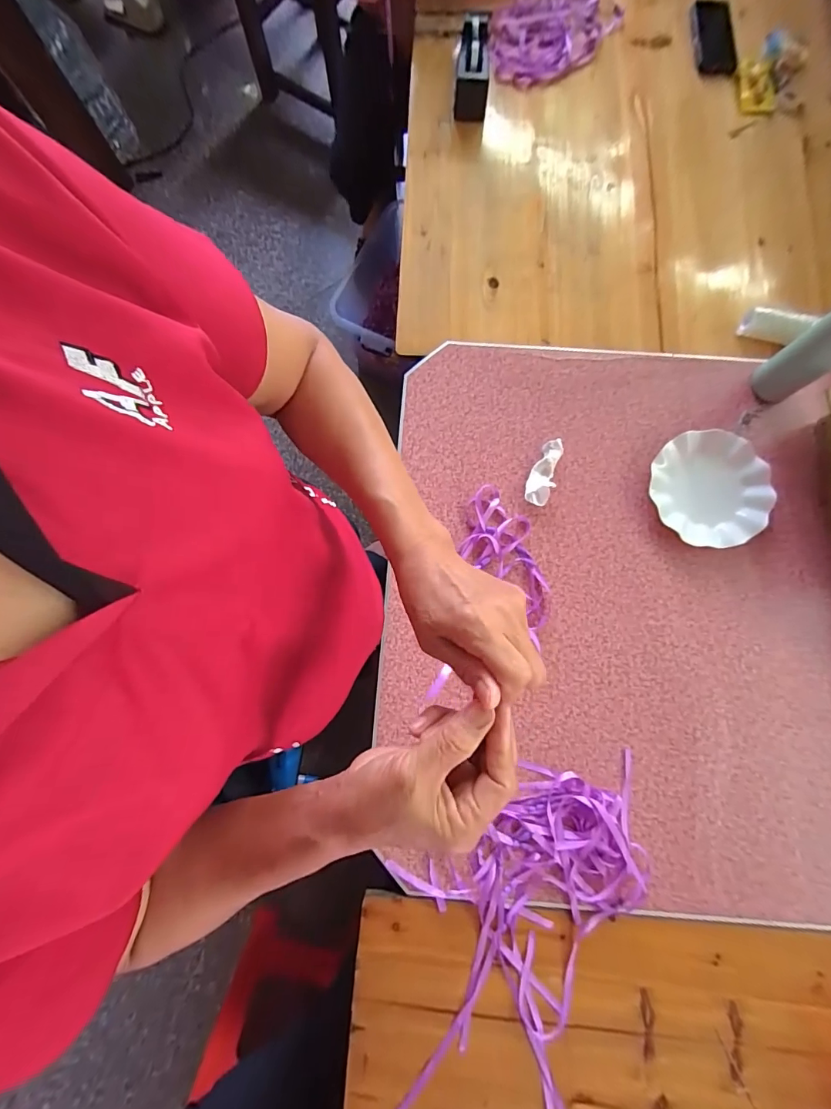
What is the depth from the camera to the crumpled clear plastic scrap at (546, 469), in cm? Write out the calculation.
Edge pixels: (559, 438), (532, 505)
Real size across the line of sight: about 11.6 cm
Size in pixels = sqrt((559 - 532)^2 + (505 - 438)^2) = 72 px
Focal length: about 430 px
Distance = focal length * real size / size in pixels = 430 * 11.6 / 72 = 69.3 cm
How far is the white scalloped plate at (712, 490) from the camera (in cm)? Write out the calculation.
Edge pixels: (648, 494), (776, 494)
Real size across the line of sight: about 20.3 cm
Size in pixels = 776 - 648 = 128 px
Distance = focal length * real size / size in pixels = 430 * 20.3 / 128 = 68.2 cm
